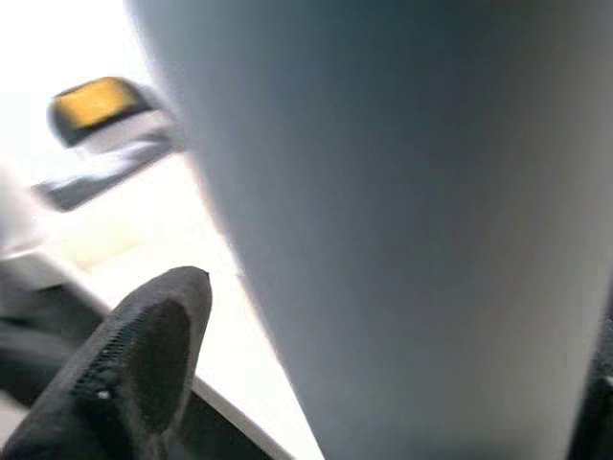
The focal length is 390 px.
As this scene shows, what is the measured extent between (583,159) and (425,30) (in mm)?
23

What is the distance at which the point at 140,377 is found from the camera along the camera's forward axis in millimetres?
64

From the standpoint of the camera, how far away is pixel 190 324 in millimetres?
81

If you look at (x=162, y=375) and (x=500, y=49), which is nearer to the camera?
(x=500, y=49)

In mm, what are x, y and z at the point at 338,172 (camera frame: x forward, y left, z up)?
(43, -3, 6)

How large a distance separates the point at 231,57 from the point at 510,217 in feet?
0.117

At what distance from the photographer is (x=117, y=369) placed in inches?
2.39

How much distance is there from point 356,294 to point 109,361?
41 mm

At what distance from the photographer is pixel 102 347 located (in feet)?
0.212

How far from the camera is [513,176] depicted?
0.043 meters

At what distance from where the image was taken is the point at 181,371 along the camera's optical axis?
0.249ft

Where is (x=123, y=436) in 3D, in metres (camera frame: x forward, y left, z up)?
(0.059, 0.028, -0.032)

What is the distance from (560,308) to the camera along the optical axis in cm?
5.2

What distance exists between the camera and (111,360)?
62 millimetres

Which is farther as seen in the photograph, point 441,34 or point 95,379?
point 95,379

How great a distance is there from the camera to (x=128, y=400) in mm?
60

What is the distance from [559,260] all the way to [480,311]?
0.038ft

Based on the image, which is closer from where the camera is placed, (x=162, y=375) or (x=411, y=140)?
(x=411, y=140)

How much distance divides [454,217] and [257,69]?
0.027 metres

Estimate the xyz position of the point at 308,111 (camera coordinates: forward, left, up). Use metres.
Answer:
(0.040, 0.000, 0.012)
